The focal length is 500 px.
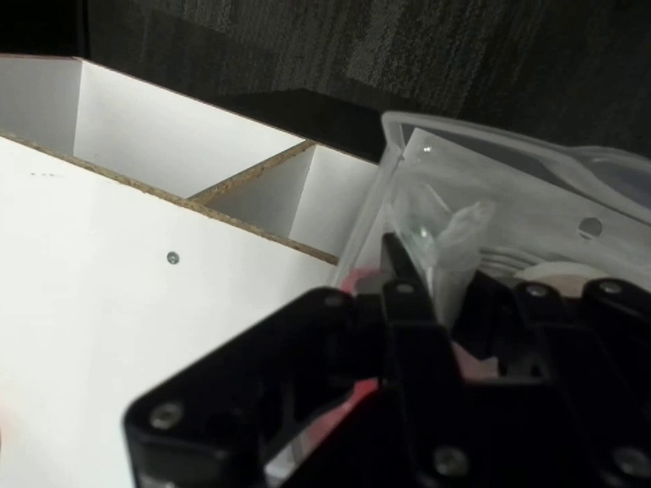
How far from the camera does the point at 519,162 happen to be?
15.1 cm

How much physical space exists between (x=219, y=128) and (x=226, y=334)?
1.132 feet

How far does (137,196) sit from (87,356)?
0.12 meters

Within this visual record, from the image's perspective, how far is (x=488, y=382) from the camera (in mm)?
96

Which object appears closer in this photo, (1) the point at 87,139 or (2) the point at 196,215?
(2) the point at 196,215

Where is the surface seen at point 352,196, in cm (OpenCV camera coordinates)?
(3.1, -5.5, 57.3)

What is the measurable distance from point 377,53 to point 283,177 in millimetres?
629

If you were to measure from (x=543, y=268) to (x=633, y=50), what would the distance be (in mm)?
947

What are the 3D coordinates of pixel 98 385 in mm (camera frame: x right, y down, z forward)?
(-155, 97, 338)

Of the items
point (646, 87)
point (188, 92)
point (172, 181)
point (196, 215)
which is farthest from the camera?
point (188, 92)

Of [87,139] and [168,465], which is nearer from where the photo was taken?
[168,465]

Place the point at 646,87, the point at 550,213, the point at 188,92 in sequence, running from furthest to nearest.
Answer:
the point at 188,92 → the point at 646,87 → the point at 550,213

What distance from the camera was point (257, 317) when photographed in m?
0.29

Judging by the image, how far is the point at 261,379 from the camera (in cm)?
9.3

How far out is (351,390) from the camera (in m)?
0.13

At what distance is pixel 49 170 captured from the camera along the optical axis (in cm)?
29.4

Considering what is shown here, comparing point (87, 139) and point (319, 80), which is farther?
point (319, 80)

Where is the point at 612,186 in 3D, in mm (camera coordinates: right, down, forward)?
(83, -17, 145)

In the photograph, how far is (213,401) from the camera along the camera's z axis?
8.6 cm

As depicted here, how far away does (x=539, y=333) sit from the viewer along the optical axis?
100 mm

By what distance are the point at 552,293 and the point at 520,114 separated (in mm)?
942

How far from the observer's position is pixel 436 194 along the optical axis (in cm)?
15.7

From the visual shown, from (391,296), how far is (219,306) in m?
0.19
